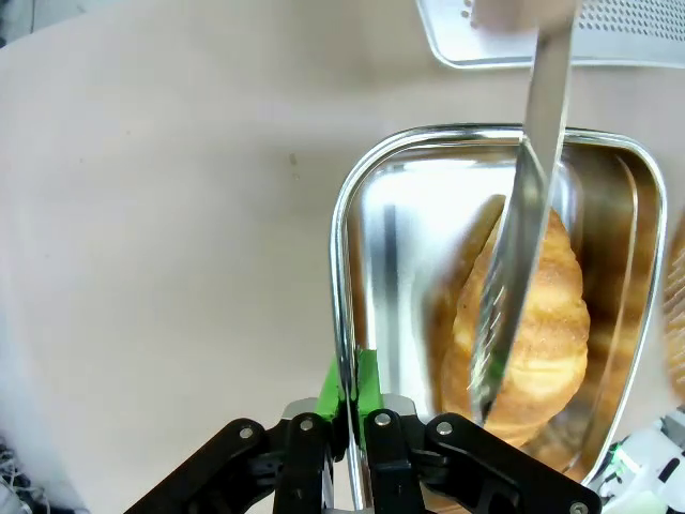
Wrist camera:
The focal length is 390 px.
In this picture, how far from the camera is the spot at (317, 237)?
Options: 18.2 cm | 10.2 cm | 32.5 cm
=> 32.5 cm
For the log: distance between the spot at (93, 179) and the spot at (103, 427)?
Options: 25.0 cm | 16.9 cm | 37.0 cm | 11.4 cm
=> 25.0 cm
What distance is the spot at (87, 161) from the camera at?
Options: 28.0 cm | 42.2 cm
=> 28.0 cm
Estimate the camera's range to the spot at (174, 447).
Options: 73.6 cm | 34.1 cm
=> 34.1 cm
